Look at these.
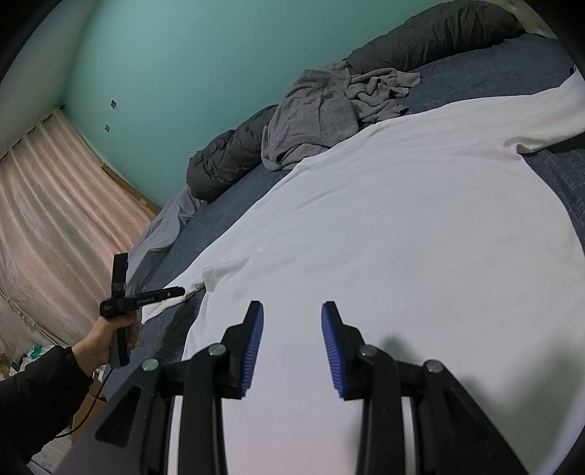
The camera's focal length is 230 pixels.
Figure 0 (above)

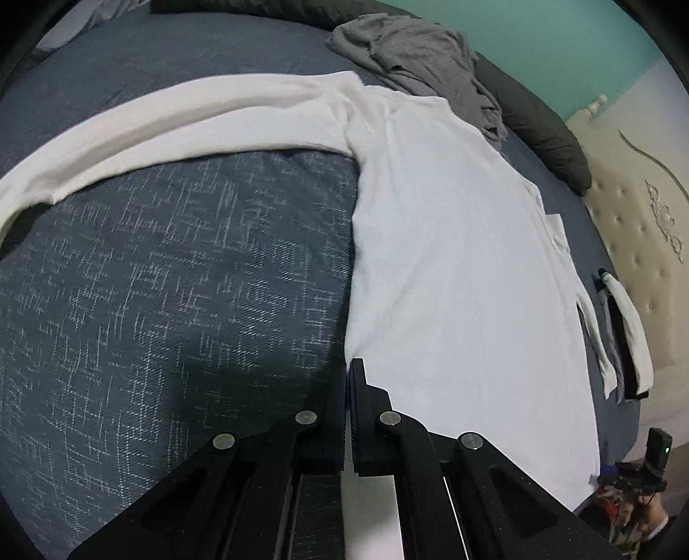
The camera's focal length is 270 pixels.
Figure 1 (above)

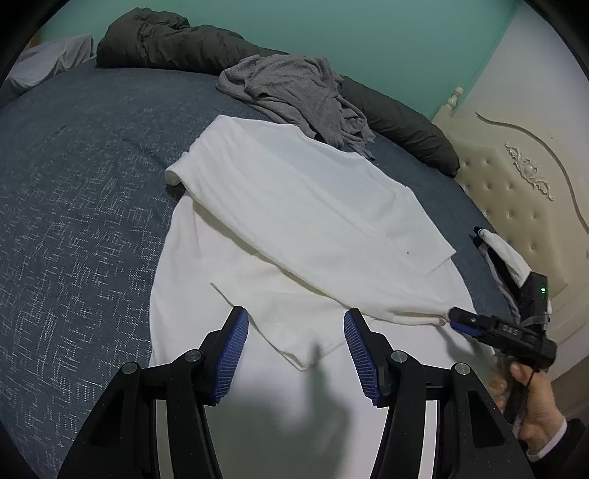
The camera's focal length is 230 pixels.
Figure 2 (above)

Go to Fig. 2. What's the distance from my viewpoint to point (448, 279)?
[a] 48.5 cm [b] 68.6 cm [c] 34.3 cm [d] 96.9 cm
[c]

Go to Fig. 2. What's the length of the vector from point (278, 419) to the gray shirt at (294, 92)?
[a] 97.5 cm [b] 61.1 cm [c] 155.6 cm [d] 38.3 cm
[b]

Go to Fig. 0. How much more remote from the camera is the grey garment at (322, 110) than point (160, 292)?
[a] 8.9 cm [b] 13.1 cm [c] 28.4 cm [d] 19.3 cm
[b]

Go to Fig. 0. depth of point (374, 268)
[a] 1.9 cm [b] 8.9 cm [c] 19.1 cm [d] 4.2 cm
[c]

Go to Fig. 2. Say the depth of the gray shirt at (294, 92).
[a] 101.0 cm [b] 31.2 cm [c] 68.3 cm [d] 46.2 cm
[d]

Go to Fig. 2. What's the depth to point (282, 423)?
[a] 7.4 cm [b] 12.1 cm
[b]

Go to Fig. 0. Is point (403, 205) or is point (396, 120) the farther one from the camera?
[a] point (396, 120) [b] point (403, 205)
[a]

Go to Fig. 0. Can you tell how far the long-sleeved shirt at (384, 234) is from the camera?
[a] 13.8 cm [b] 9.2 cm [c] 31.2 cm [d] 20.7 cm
[d]

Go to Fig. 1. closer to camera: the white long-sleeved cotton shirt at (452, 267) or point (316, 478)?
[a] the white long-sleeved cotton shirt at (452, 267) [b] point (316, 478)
[b]

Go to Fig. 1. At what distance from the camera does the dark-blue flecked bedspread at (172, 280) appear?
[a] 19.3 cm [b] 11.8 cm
[b]

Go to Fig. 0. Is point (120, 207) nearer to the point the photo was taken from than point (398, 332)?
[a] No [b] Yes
[a]

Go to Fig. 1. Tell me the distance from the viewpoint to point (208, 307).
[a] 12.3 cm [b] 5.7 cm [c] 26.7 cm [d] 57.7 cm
[a]

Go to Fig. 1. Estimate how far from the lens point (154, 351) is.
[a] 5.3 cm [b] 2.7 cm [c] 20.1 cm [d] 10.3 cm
[d]

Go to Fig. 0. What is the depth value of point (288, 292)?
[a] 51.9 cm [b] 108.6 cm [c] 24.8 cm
[c]

